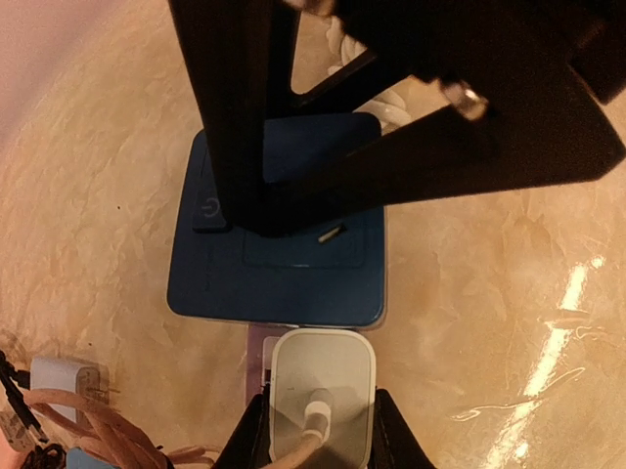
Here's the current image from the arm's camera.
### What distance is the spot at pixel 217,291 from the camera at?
about 0.092 m

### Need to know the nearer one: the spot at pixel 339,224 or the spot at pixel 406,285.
the spot at pixel 339,224

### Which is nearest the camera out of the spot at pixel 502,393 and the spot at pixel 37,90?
the spot at pixel 502,393

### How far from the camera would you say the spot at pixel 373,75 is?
about 0.089 m

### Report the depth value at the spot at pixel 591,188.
about 0.156 m

